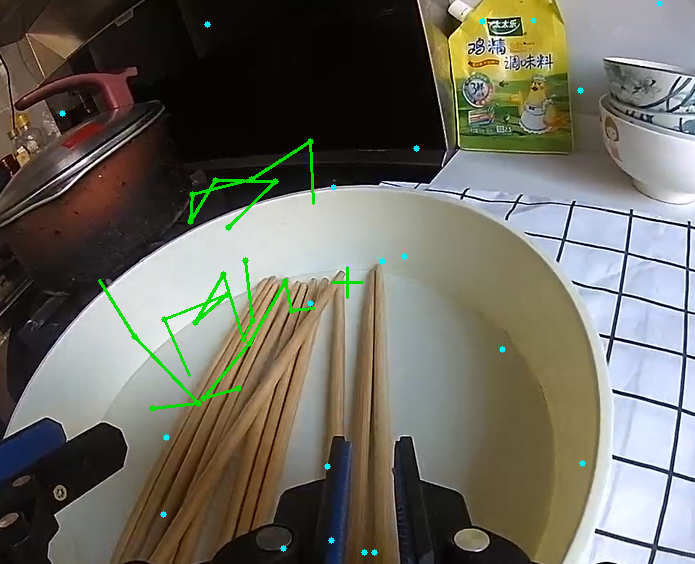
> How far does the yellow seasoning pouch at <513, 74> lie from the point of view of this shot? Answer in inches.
16.1 inches
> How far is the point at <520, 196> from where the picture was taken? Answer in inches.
13.6 inches
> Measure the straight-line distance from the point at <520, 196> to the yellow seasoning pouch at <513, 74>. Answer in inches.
6.4 inches
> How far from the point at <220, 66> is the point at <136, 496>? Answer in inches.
20.2 inches
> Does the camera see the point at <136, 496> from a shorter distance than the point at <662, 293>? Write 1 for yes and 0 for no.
1
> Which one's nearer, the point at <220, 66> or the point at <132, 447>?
the point at <132, 447>
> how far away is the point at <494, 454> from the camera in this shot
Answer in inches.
6.7 inches
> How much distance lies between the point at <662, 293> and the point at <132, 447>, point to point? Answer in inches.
13.5 inches
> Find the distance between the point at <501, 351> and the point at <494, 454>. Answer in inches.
2.3 inches
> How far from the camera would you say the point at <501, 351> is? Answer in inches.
8.3 inches
